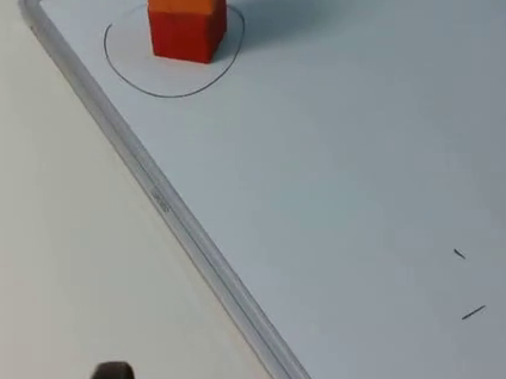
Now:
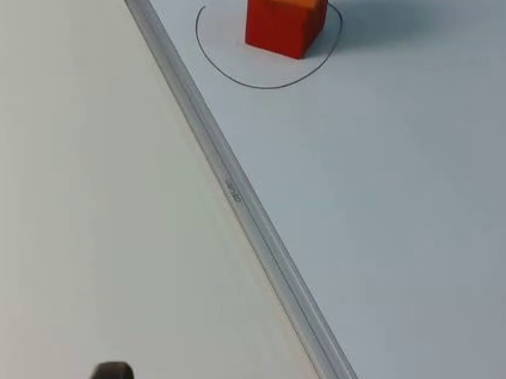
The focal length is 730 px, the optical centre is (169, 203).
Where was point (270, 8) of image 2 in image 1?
[170, 20]
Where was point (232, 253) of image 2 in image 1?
[167, 263]
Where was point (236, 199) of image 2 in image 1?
[165, 210]
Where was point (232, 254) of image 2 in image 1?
[167, 264]
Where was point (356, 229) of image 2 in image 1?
[282, 220]
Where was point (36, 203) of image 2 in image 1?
out of view
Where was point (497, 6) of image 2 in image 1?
out of view
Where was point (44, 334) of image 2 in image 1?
out of view
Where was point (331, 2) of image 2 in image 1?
[230, 5]
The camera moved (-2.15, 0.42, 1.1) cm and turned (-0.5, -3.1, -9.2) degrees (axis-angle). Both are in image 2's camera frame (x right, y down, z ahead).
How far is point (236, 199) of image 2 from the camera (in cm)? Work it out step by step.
Match in image 1: (165, 210)
Lens distortion: small
With the camera's turn undone = (165, 210) rotated by (0.5, 3.1, 9.2) degrees = (204, 206)
Parallax in x = 204 - 236 = -32 px
Pixels from centre = 204 - 169 = 35 px
Depth = (focal length · move right - pixels from centre · move ahead) / parallax = (730 · (-2.15) - 35 · 1.1) / (-32) = (-1569.5 - 38.5) / (-32) = -1608 / (-32) = 50.2 cm
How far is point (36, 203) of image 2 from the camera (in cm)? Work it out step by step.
Match in image 1: out of view, so can't triangulate
Depth ≈ 50.8 cm
